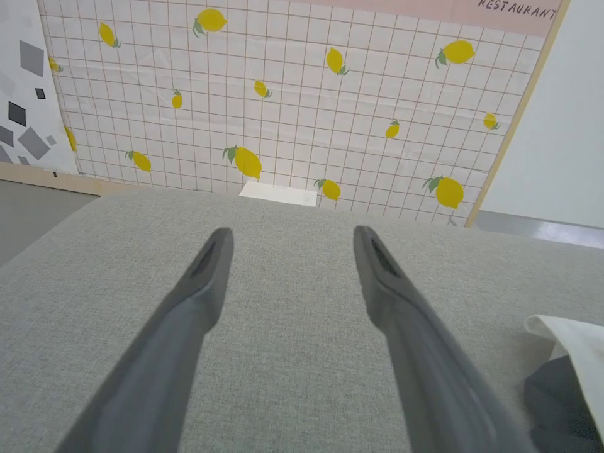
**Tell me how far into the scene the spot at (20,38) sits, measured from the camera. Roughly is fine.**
~75 centimeters

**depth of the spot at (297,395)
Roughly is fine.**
~20 centimeters

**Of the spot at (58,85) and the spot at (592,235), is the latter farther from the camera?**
Yes

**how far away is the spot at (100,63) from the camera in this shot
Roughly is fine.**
~78 centimeters

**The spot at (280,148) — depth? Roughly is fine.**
~89 centimeters

